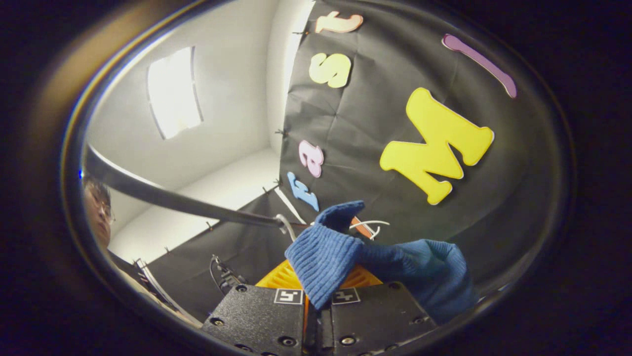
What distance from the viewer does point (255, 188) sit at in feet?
5.675

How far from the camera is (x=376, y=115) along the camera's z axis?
50.2 cm

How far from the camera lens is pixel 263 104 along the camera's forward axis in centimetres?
161.4

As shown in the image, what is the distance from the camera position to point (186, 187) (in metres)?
1.560

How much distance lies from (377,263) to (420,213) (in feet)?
1.660

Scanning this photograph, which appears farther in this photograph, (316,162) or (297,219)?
(297,219)

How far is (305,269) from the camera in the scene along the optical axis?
8.8cm

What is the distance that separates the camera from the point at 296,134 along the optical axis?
890 millimetres

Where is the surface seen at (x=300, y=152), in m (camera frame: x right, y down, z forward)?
(-0.097, -0.199, 0.914)

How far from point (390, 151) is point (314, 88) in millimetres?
509

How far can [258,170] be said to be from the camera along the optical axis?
1.916 m

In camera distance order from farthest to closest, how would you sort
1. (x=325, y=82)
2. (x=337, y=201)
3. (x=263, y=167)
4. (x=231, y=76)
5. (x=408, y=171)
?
(x=263, y=167)
(x=231, y=76)
(x=337, y=201)
(x=325, y=82)
(x=408, y=171)

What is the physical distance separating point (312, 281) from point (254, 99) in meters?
1.946

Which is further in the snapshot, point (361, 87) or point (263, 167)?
point (263, 167)

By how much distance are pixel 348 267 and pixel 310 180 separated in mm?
849

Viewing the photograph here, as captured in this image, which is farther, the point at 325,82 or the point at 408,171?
the point at 325,82

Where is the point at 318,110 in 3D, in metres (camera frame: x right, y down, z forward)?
(0.008, -0.397, 0.704)

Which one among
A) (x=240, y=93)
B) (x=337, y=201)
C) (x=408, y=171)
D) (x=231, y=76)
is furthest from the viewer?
(x=240, y=93)

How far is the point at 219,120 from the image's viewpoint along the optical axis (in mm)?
1395

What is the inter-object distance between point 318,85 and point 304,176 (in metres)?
0.590

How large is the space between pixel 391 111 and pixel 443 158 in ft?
0.803

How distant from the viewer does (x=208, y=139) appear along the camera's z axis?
4.735 ft

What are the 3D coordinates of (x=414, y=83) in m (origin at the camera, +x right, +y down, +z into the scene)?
(0.305, -0.348, 0.333)
